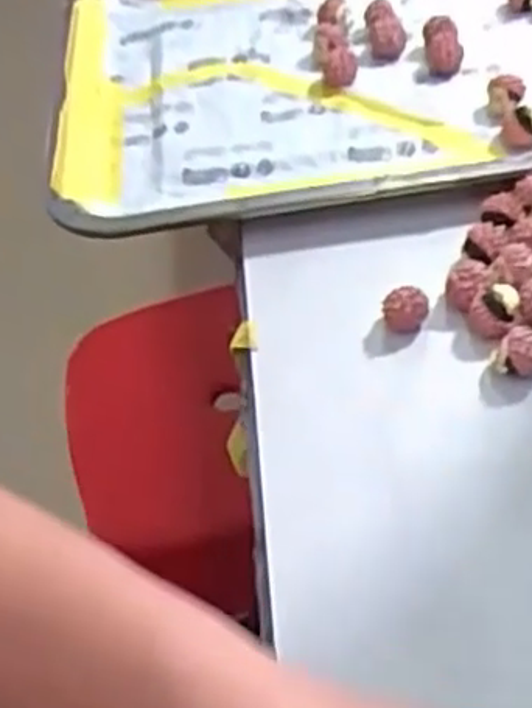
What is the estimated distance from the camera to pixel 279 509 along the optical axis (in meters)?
0.39

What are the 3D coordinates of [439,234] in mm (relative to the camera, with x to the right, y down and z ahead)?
(83, -56, 469)

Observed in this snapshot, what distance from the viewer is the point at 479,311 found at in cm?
41.8

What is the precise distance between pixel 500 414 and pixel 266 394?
102mm

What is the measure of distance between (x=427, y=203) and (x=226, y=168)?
0.393 feet

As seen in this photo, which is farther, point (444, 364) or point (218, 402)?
point (218, 402)

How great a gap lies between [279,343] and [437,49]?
0.22 meters

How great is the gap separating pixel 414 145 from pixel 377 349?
0.15 meters

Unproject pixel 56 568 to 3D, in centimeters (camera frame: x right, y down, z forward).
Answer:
(-6.5, 6.7, 30.3)

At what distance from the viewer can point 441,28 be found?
556mm

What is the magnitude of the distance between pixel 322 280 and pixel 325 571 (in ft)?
0.49

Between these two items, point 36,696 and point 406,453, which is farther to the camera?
point 406,453

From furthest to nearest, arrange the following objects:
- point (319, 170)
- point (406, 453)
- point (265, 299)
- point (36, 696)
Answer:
point (319, 170) > point (265, 299) > point (406, 453) > point (36, 696)

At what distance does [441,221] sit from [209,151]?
0.14 metres

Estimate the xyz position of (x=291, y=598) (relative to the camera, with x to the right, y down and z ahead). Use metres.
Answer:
(0.010, 0.093, 0.364)

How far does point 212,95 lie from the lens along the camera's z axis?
59.1 centimetres

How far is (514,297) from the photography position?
41.0cm

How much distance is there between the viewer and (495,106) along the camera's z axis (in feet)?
1.70

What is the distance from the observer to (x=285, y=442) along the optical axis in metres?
0.41

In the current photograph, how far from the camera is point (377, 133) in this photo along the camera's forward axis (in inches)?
20.98

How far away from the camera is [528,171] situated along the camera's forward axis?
18.45 inches

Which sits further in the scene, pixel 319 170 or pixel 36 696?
pixel 319 170

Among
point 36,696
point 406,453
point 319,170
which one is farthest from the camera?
point 319,170
